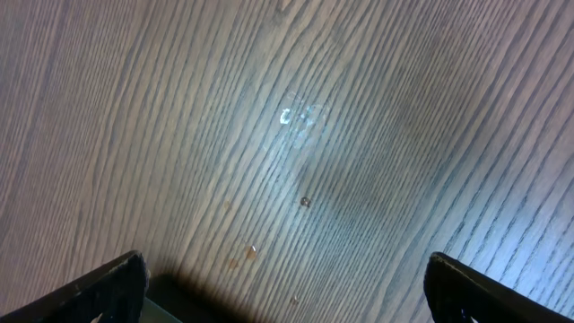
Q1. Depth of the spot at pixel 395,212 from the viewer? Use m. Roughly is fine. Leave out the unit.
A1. 0.22

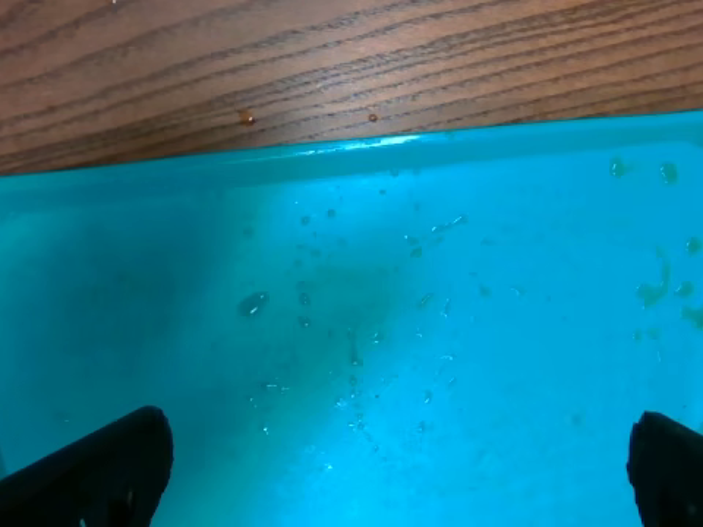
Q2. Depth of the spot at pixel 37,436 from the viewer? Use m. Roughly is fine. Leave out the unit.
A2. 0.22

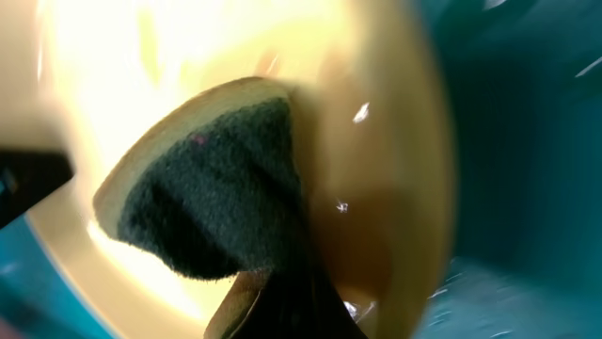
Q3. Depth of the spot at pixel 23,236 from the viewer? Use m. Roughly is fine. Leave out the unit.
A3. 0.19

